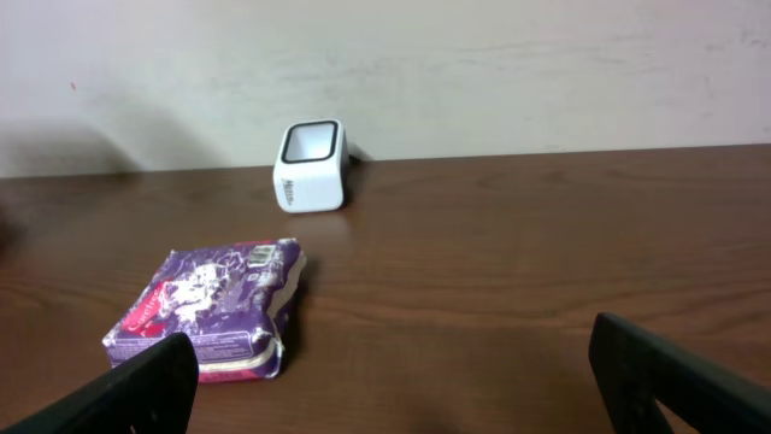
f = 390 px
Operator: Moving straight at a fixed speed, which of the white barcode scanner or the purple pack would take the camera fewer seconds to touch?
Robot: the purple pack
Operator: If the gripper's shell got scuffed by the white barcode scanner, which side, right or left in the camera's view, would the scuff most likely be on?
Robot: left
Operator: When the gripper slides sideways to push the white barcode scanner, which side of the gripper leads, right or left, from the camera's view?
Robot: left
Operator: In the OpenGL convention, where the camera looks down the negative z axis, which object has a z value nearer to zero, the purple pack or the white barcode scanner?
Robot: the purple pack
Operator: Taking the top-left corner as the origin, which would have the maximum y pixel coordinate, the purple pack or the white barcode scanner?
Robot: the purple pack
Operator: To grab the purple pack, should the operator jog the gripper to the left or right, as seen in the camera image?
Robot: left
